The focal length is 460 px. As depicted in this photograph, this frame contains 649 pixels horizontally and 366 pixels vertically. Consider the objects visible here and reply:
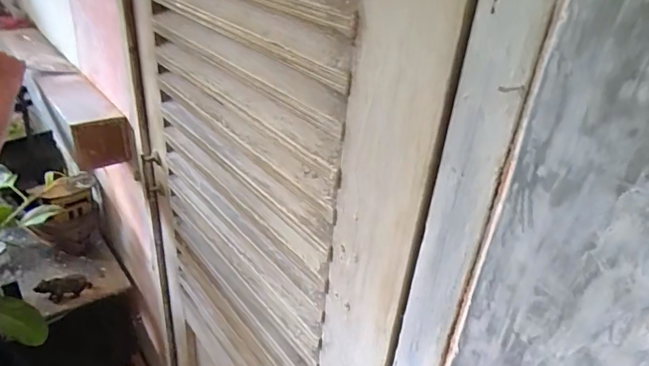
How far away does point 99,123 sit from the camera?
93.5cm

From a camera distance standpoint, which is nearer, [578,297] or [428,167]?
[578,297]

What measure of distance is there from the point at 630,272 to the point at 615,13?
0.14 metres

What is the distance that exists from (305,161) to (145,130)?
1.713 feet

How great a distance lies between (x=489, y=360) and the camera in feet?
1.14

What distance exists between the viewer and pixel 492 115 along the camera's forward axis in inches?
11.45

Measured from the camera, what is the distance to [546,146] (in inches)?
10.51

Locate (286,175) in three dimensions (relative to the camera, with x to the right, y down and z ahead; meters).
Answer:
(-0.042, -0.008, 0.502)

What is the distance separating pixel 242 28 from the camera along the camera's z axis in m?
0.50

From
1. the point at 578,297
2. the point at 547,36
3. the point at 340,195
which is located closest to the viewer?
the point at 547,36

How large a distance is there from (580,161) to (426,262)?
15.3 centimetres

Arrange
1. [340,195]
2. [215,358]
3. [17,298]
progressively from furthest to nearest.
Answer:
[17,298] > [215,358] > [340,195]

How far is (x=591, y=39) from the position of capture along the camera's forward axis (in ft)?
0.77

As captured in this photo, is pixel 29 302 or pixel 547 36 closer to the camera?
pixel 547 36

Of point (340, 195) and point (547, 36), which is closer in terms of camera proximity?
point (547, 36)

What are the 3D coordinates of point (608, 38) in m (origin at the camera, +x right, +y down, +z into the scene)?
(0.142, -0.072, 0.228)

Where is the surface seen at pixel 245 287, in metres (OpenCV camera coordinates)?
(-0.119, 0.157, 0.684)

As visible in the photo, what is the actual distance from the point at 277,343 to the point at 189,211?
28.4cm

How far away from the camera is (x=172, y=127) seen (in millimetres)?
752

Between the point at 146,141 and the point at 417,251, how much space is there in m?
0.66

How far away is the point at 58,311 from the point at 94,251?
20.6 cm

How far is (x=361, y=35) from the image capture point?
36.2 centimetres

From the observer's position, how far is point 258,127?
52.3 cm
